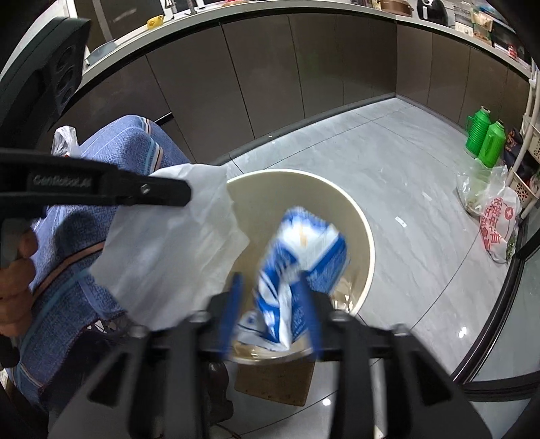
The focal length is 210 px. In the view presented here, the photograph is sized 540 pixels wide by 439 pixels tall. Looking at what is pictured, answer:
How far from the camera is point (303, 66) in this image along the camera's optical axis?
846 millimetres

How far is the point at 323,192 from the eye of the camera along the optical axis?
21.2cm

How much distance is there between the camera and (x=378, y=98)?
4.027 feet

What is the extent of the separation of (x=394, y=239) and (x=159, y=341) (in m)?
0.749

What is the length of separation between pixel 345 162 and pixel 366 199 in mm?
241

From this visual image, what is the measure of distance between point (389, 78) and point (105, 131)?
5.893ft

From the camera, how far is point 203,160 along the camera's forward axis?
98.0 centimetres

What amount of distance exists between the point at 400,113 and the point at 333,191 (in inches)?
58.23

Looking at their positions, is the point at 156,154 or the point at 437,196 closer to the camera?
the point at 156,154

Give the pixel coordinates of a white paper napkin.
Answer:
(176, 243)

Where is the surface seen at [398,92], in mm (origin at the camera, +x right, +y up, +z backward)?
(1080, 1113, -1240)

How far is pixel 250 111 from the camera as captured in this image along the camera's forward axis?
3.019 ft

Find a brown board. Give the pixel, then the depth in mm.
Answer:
(273,381), 295 mm

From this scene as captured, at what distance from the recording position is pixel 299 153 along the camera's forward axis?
3.272 feet

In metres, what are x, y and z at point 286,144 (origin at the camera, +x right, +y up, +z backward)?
(0.086, 0.430, -1.061)

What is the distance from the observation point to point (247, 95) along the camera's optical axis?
0.850 m

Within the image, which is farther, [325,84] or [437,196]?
[325,84]

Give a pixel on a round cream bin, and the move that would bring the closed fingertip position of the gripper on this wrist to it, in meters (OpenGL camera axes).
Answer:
[365, 230], offset (0.080, 0.032, -0.037)

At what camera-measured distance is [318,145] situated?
3.322ft

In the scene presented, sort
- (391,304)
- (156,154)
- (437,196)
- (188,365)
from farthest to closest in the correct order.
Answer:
(437,196)
(391,304)
(156,154)
(188,365)
